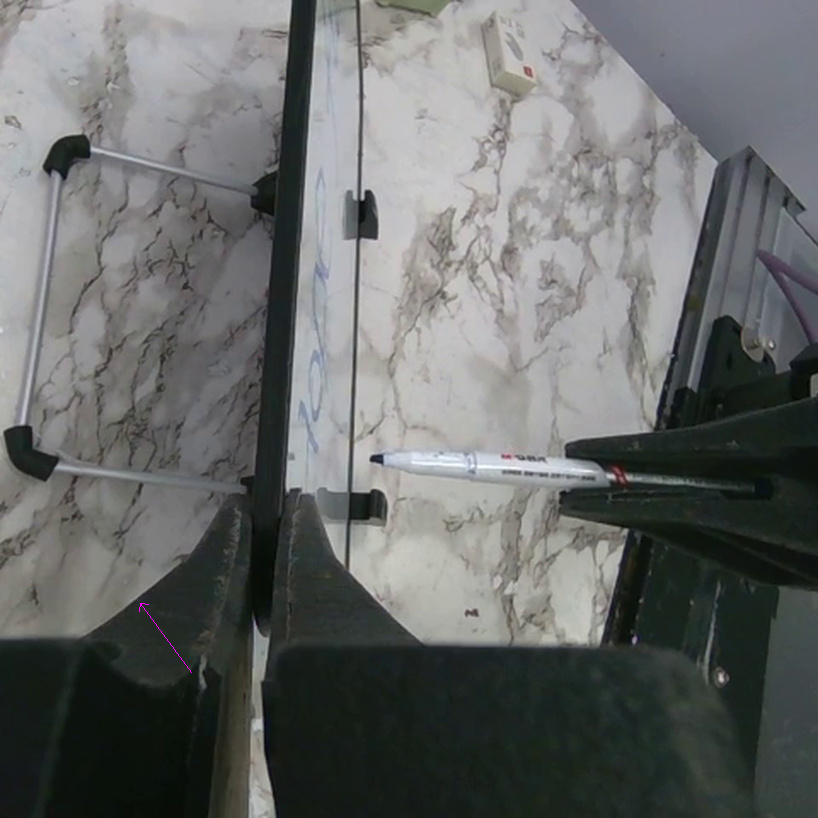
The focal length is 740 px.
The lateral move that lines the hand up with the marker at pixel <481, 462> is 6.3 centimeters right.
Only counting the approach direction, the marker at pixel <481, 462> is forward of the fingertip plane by 5.8 centimeters.
